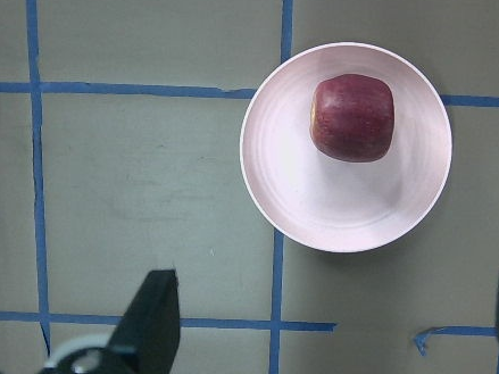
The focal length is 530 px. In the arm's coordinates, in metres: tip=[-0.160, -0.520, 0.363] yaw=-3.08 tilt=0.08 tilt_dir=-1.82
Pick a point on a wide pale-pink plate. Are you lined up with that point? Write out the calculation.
Wide pale-pink plate: at (299, 207)
Where the gripper would land: (309, 144)
Offset right in the picture ≈ -0.012 m
Offset up in the picture ≈ -0.061 m
Picture right, in the arm's axes = (cos(yaw), sin(yaw)) = (cos(-3.08), sin(-3.08)) = (-0.998, -0.062)
Picture up, in the arm's axes = (-sin(yaw), cos(yaw)) = (0.062, -0.998)
Move = offset right × picture right + offset up × picture up = -0.012 × (-0.998, -0.062) + (-0.061) × (0.062, -0.998) = (0.008, 0.062) m
Target = tip + move = (-0.160, -0.520) + (0.008, 0.062) = (-0.152, -0.458) m
Length of the move = √(0.008² + 0.062²) = 0.063 m
Lined up (within 0.02 m)? 0.063 ≥ 0.02, so no
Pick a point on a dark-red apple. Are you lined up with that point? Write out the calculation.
Dark-red apple: at (352, 118)
Where the gripper would land: (309, 144)
Offset right in the picture ≈ 0.033 m
Offset up in the picture ≈ 0.030 m
Picture right, in the arm's axes = (cos(yaw), sin(yaw)) = (cos(-3.08), sin(-3.08)) = (-0.998, -0.062)
Picture up, in the arm's axes = (-sin(yaw), cos(yaw)) = (0.062, -0.998)
Move = offset right × picture right + offset up × picture up = 0.033 × (-0.998, -0.062) + 0.030 × (0.062, -0.998) = (-0.031, -0.032) m
Target = tip + move = (-0.160, -0.520) + (-0.031, -0.032) = (-0.191, -0.552) m
Length of the move = √((-0.031)² + (-0.032)²) = 0.045 m
Lined up (within 0.02 m)? 0.045 ≥ 0.02, so no
